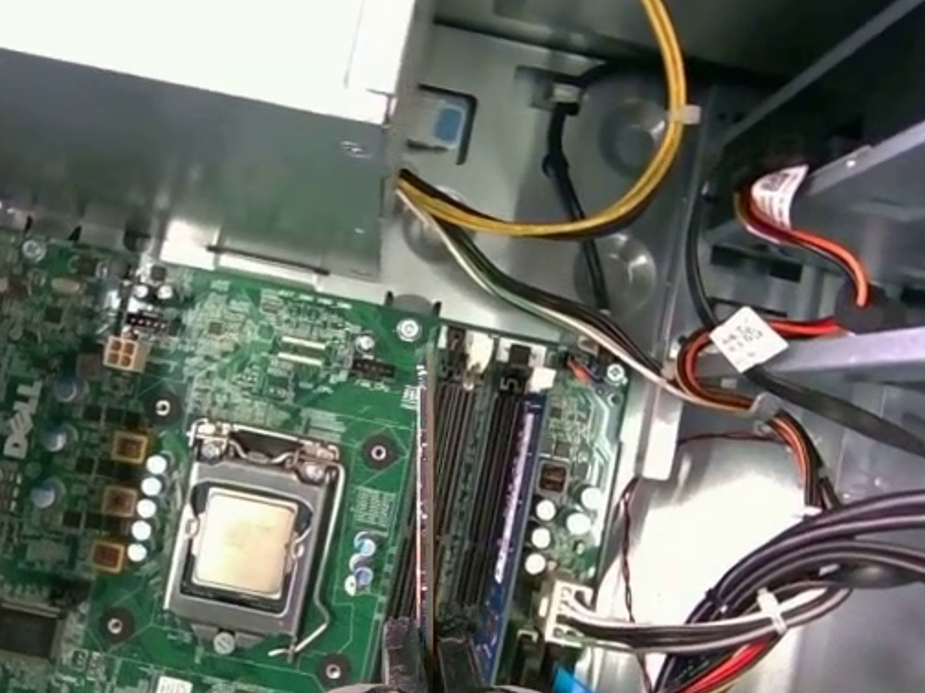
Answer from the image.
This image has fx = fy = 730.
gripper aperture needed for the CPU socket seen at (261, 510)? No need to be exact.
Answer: 5cm
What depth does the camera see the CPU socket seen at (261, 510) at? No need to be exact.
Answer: 24cm
